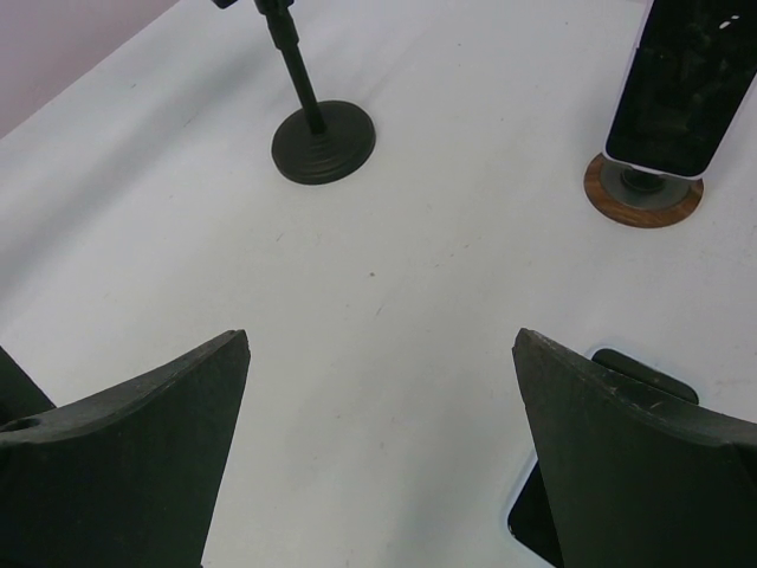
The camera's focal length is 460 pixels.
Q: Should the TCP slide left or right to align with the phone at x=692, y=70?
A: right
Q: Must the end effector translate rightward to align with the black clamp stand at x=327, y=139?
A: nope
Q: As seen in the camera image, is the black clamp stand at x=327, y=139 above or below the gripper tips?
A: above
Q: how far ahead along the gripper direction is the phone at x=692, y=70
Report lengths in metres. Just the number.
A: 0.210
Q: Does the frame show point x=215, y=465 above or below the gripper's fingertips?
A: below
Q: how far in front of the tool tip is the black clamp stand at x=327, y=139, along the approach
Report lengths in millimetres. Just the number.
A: 341
